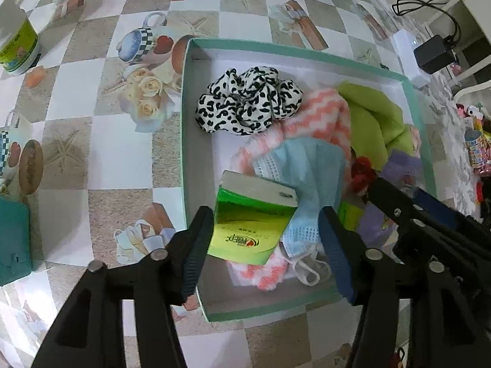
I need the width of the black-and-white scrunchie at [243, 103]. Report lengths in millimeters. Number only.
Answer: 51
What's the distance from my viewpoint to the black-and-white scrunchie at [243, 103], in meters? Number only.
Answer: 0.170
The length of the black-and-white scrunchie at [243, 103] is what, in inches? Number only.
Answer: 3.4
